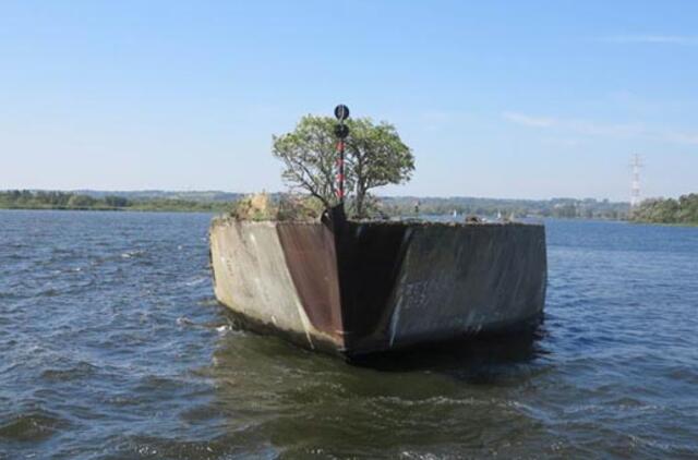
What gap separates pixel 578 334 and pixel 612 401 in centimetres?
750

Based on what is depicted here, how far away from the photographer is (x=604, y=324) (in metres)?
21.6

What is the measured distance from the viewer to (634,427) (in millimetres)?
10891

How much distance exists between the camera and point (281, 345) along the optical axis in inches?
632

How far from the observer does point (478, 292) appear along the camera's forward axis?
16688 millimetres

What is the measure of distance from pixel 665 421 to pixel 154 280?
22507mm

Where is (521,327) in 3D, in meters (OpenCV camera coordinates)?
(4.57, 2.58, 19.89)

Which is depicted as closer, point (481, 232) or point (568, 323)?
point (481, 232)

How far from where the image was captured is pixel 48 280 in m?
28.1

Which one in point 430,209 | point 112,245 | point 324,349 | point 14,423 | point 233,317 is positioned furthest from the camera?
point 112,245

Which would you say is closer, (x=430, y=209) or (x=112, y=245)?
(x=430, y=209)

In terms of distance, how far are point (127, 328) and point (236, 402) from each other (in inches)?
298

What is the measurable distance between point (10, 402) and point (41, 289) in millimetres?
14952

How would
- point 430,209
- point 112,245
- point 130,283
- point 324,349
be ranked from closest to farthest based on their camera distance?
point 324,349
point 430,209
point 130,283
point 112,245

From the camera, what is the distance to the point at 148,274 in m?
32.6

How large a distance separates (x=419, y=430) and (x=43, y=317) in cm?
1261

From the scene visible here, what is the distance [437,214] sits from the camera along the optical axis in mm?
24781

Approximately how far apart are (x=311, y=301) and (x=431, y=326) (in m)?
2.62

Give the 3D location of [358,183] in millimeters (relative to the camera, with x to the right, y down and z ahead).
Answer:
(322, -1612, 26172)

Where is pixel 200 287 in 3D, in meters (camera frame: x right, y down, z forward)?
(-5.57, 2.14, 28.16)

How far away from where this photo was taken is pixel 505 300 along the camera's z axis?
60.6ft

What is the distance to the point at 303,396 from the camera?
11.9 meters

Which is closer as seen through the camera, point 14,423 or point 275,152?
point 14,423
